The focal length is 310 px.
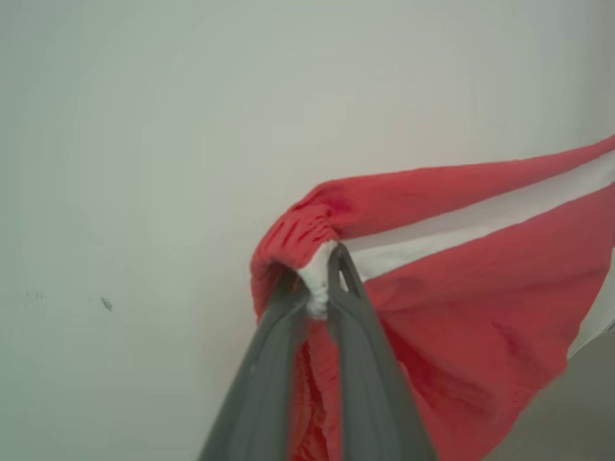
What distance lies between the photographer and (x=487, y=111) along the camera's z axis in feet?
1.07

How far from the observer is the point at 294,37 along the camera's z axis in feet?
0.68

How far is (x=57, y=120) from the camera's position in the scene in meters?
0.16

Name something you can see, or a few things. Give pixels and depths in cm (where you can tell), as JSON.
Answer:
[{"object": "pale wall", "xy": [95, 128], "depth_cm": 16.4}, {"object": "red garment", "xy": [479, 276]}]

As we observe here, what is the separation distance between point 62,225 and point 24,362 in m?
0.08

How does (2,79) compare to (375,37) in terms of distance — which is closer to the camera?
(2,79)

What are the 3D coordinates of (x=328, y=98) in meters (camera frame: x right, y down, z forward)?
(0.015, -0.096, 0.229)

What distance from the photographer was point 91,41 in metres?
0.16

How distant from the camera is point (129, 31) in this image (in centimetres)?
16.3

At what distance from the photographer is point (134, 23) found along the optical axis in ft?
0.54

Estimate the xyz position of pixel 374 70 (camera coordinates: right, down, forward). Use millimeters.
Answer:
(52, -124, 244)

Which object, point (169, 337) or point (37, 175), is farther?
point (169, 337)

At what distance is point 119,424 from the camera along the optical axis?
19.9cm

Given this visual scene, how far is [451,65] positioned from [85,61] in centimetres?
28.4

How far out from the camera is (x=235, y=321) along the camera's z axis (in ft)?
0.75

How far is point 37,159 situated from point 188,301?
114 mm

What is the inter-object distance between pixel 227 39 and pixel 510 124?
13.00 inches

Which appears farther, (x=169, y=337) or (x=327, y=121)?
(x=327, y=121)
